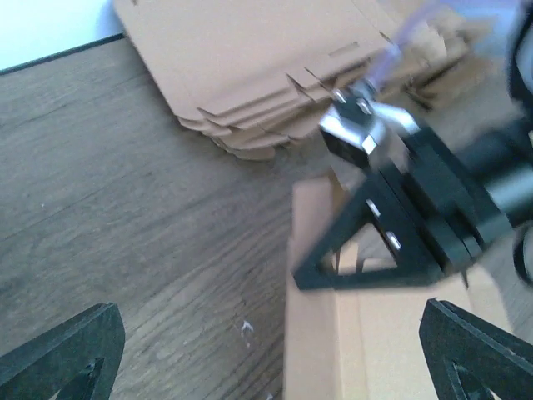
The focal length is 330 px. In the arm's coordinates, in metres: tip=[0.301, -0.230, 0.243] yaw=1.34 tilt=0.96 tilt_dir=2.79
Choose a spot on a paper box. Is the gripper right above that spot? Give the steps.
Paper box: pixel (326, 350)
Where the gripper would land: (231, 367)
Gap right in the picture ≈ 0.045 m
Gap up in the picture ≈ 0.001 m
Picture right, in the arm's axes = (cos(yaw), sin(yaw)) = (cos(1.34), sin(1.34)) = (0.229, 0.973)
Picture up, in the arm's axes = (-sin(yaw), cos(yaw)) = (-0.973, 0.229)
Move = gap right · picture right + gap up · picture up = 0.045 · (0.229, 0.973) + 0.001 · (-0.973, 0.229) = (0.009, 0.044) m
New position = tip + move = (0.301, -0.230) + (0.009, 0.044) = (0.310, -0.186) m
Length of the move = √(0.009² + 0.044²) = 0.045 m
Lined up (within 0.02 m)? 0.045 ≥ 0.02, so no
